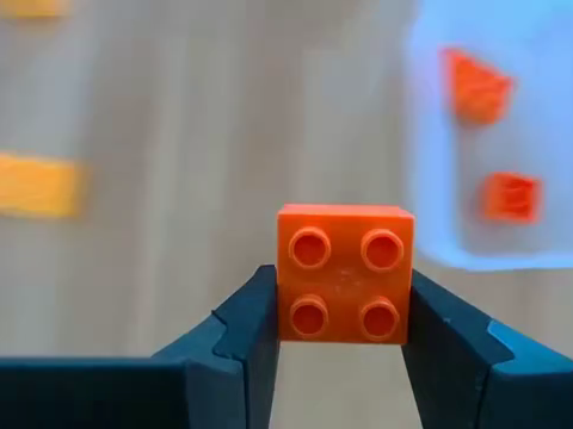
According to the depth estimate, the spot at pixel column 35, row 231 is 24 centimetres from the camera.
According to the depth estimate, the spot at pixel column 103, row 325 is 24 centimetres from the camera.
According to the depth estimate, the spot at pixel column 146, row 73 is 26 centimetres from the camera.
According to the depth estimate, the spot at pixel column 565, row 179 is 29 centimetres from the camera.
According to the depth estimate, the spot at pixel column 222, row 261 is 25 centimetres from the camera.
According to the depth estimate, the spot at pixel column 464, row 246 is 28 centimetres from the camera.
